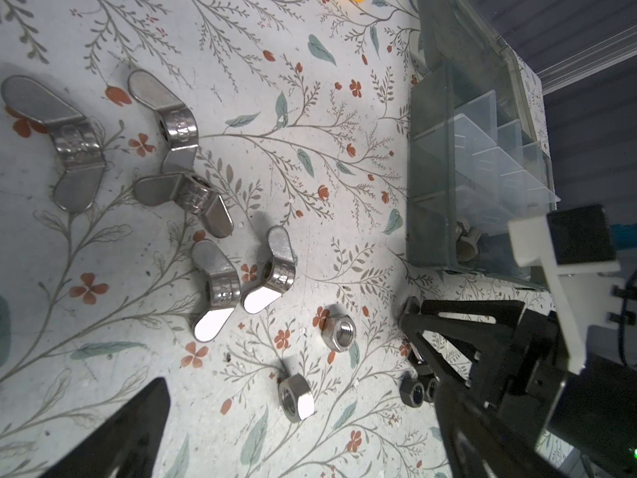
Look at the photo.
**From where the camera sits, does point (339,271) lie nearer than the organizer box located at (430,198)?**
Yep

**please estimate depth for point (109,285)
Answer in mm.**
129 millimeters

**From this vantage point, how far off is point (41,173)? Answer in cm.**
11.7 centimeters

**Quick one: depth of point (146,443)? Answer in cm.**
7.9 centimeters

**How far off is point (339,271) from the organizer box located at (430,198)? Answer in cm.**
11.5 centimeters

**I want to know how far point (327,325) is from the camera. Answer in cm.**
20.4 centimeters

